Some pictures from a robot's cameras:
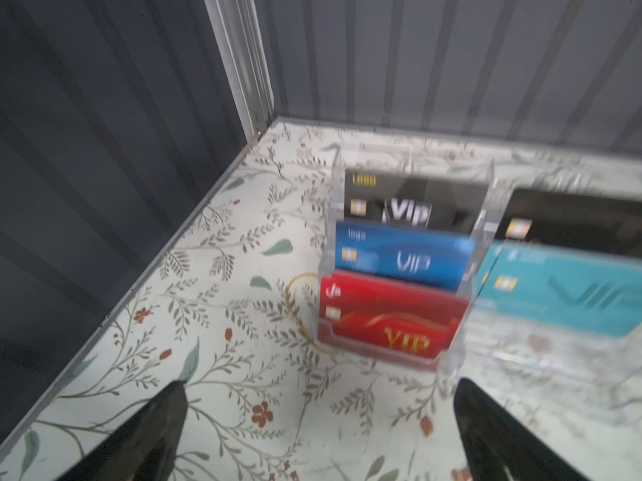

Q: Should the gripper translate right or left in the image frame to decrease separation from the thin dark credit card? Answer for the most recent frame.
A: Right.
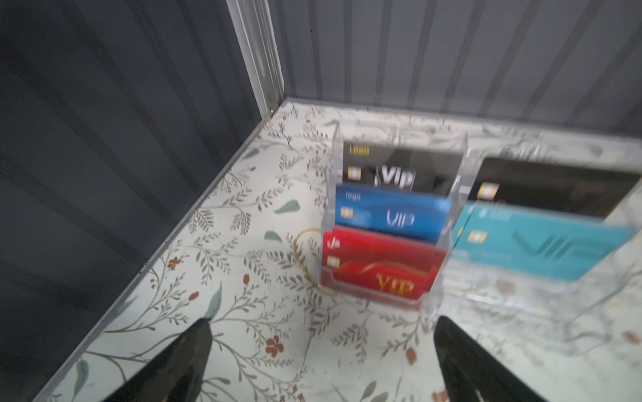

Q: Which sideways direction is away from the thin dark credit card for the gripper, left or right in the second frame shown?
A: Left.
